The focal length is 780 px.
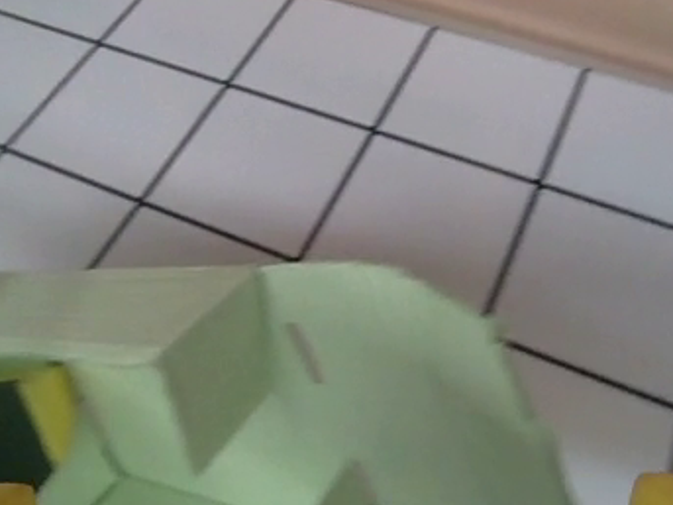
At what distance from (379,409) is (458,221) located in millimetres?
242

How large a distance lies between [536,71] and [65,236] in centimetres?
29.7

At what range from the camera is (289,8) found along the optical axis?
521 mm

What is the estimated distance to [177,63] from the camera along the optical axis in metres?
0.496

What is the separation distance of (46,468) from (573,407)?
230 mm

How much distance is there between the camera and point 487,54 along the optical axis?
0.490m

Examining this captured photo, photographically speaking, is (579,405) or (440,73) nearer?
(579,405)

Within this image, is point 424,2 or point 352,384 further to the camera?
point 424,2

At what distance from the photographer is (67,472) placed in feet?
0.894

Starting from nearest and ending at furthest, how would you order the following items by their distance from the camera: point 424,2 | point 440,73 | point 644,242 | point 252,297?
point 252,297 < point 644,242 < point 440,73 < point 424,2

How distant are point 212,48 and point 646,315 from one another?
30.8cm

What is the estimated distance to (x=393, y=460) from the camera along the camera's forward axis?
0.654 feet

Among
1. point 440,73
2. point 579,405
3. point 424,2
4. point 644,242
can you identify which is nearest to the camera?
point 579,405

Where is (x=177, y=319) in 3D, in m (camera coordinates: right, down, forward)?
(-0.038, 0.016, 0.182)

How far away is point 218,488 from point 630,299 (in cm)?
23.6

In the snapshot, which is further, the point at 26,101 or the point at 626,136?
the point at 26,101

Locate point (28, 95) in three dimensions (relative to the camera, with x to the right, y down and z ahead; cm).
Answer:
(-19.7, -10.0, 48.5)

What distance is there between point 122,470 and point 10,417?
48mm

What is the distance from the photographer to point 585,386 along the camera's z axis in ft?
1.203

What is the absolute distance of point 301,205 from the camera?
0.430 m

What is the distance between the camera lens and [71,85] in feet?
1.602

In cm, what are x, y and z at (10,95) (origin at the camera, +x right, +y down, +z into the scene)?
(-20.8, -10.0, 48.6)

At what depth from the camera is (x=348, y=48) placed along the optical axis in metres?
0.497
